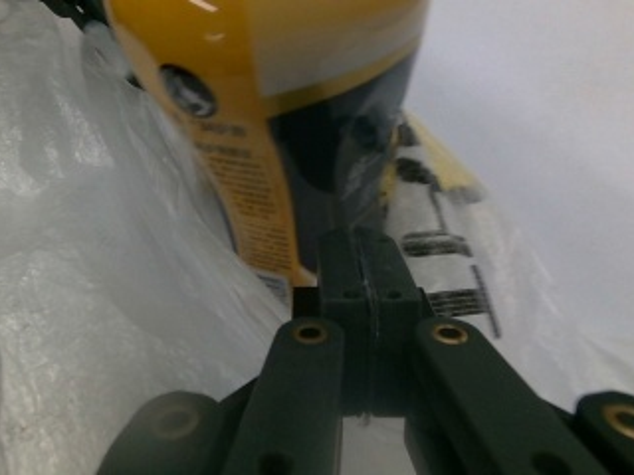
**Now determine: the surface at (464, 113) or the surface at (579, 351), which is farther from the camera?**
the surface at (464, 113)

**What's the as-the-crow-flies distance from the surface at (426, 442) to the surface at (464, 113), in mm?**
about 193 mm

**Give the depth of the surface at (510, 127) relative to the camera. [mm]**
about 217 mm

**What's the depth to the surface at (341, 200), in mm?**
about 85 mm

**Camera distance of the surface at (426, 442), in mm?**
about 69 mm

